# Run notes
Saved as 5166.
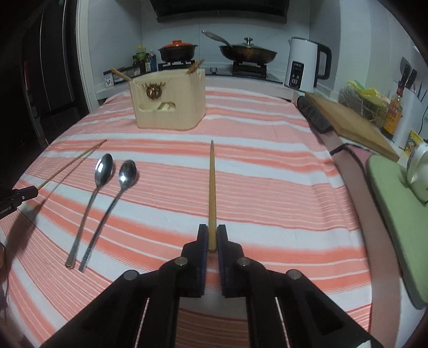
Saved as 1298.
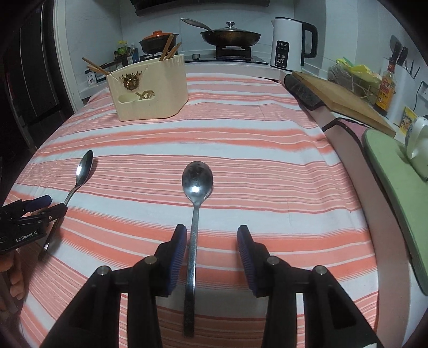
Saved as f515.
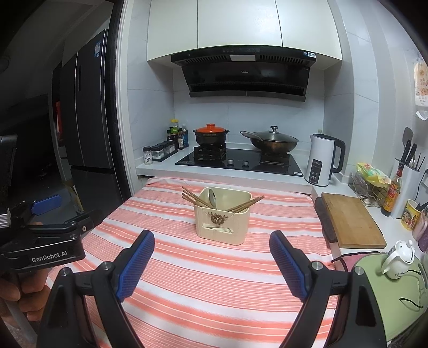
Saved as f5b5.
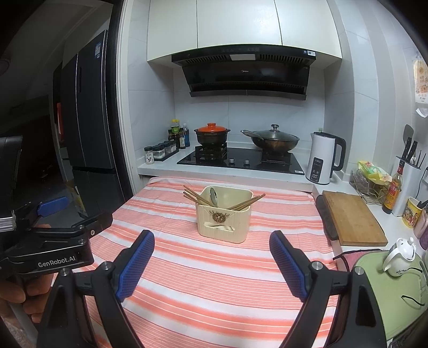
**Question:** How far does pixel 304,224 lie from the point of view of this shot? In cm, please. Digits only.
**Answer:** 51.5

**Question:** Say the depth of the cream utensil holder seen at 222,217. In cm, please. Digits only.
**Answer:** 45.0

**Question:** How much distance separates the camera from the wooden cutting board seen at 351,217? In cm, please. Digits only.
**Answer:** 40.7

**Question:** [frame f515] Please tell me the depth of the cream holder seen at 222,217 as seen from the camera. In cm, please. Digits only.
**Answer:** 44.1

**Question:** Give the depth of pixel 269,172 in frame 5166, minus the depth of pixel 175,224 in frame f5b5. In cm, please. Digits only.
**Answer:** -33.0

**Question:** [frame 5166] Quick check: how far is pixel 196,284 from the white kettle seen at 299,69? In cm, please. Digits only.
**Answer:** 71.7

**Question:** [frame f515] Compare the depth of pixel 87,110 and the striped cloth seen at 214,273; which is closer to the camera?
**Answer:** striped cloth seen at 214,273

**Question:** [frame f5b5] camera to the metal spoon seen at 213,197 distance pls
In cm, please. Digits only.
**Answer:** 56.2

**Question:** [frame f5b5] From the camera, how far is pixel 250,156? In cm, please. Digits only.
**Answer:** 107.1

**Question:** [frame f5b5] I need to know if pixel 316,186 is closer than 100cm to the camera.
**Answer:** yes

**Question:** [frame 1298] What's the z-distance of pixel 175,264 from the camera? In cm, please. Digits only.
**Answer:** 8.5

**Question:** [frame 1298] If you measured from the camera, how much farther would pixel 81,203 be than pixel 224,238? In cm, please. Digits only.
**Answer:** 2.9

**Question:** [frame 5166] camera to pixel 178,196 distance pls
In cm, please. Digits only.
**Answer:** 21.2

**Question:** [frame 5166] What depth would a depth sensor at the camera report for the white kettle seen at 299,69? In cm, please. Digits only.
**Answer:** 45.1

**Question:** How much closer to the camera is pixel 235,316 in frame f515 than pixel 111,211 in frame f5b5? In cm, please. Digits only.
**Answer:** 92.1

